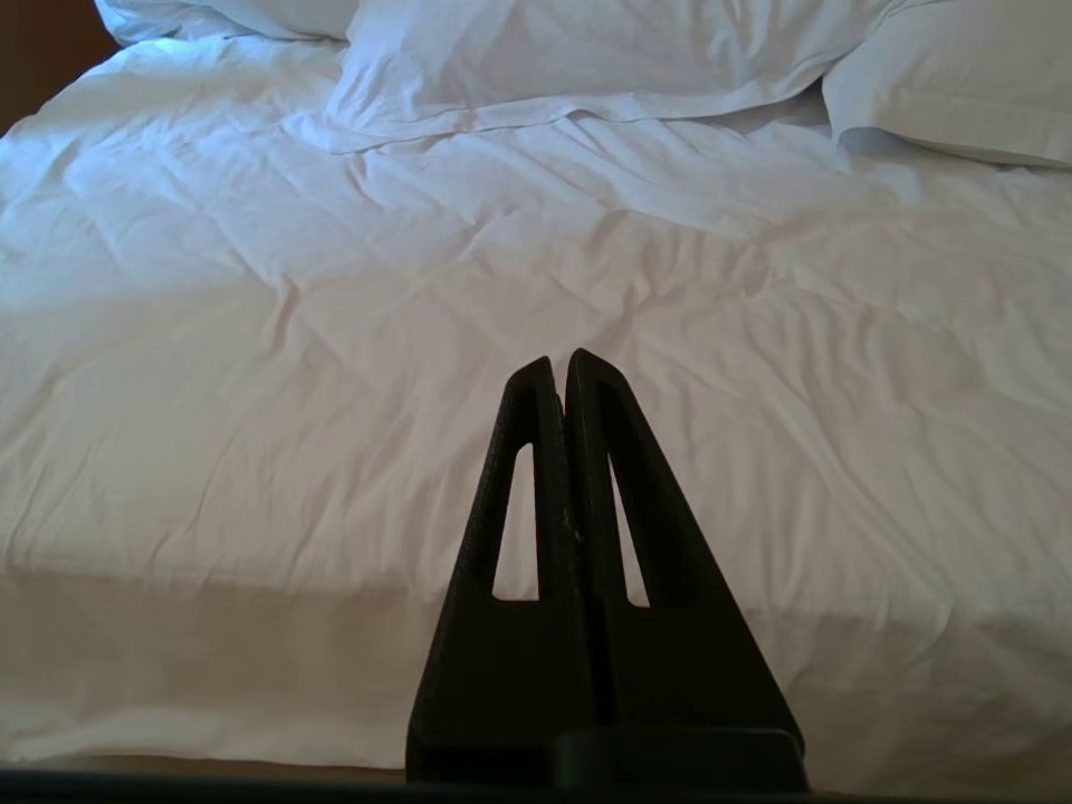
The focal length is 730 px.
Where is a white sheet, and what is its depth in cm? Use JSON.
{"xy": [151, 361], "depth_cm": 62.0}
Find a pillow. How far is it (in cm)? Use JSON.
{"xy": [458, 65], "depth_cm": 93.2}
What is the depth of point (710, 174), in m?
0.849
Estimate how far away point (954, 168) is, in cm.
83.8
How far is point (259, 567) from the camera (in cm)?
50.0
